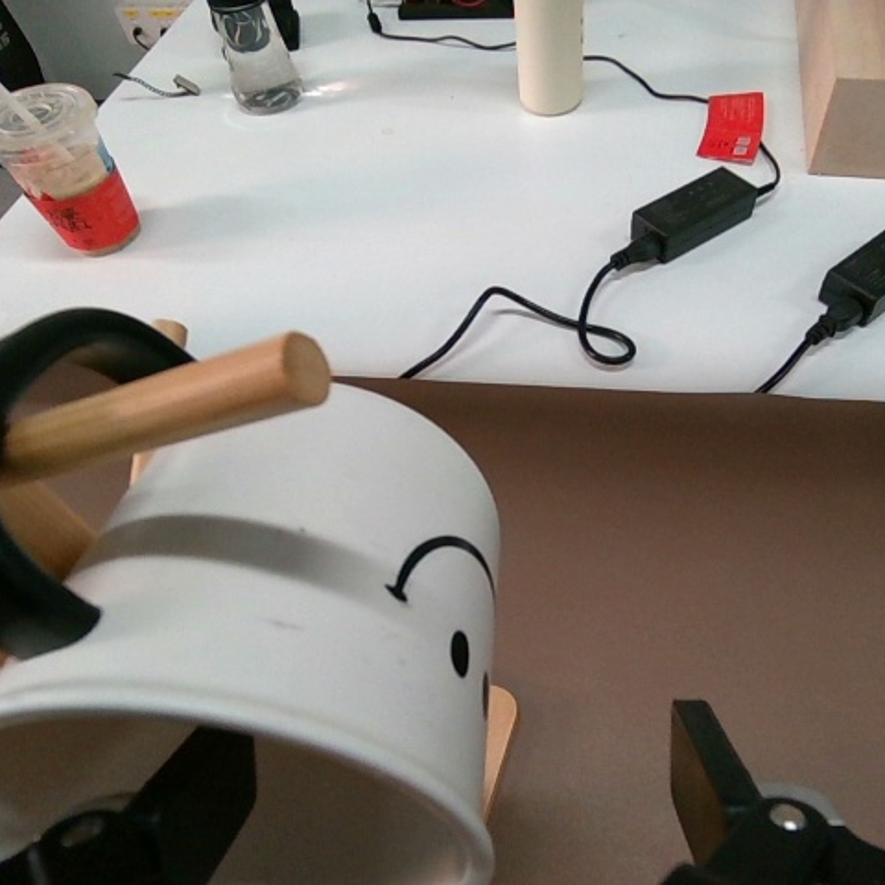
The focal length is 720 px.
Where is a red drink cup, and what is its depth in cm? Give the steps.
Pixel: (74, 176)
Edges: (29, 198), (99, 133)
Size in pixels = √((99 − 29)² + (198 − 133)²) = 96 px
Real size ≈ 8.1 cm
Depth = focal length × real size / size in pixels = 720 × 8.1 / 96 = 60.8 cm
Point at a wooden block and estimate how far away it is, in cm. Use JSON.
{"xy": [869, 83], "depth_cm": 60.4}
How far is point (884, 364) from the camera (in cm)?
53.4
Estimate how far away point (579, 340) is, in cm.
55.3
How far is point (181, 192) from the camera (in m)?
0.71
